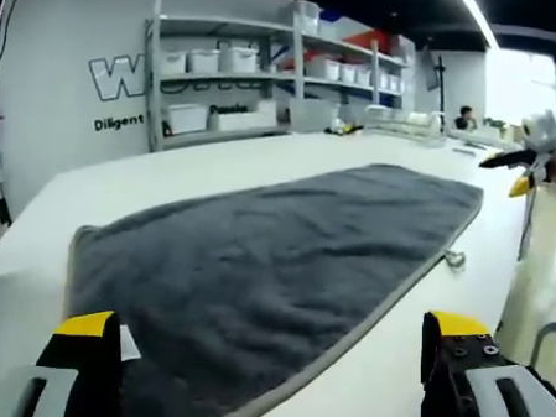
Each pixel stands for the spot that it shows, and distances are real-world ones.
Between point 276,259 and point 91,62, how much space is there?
282.8cm

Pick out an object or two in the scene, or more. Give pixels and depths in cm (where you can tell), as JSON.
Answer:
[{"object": "counter", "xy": [239, 160]}, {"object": "grey towel", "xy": [264, 279], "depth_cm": 23.2}, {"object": "shelving", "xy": [264, 73], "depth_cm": 239.5}]

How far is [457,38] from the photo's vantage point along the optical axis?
12.448ft

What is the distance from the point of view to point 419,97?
190.71 inches

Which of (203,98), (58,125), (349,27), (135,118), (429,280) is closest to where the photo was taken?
(429,280)

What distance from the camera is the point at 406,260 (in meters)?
0.252

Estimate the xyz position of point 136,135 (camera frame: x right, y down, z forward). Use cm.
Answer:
(-145.2, -74.9, 235.4)

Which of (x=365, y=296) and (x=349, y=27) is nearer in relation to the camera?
(x=365, y=296)

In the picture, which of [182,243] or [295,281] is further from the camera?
[182,243]

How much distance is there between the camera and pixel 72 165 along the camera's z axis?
1978 mm

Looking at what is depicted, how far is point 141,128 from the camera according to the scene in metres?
2.362

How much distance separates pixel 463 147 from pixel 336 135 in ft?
2.505

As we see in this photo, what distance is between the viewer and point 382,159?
79.1cm

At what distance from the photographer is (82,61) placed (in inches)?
68.33

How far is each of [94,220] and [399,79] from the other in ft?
15.838

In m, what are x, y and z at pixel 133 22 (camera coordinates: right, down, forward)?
(-1.513, -1.955, 1.932)

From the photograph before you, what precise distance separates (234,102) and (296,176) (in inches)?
106.35

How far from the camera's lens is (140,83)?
2.214 metres
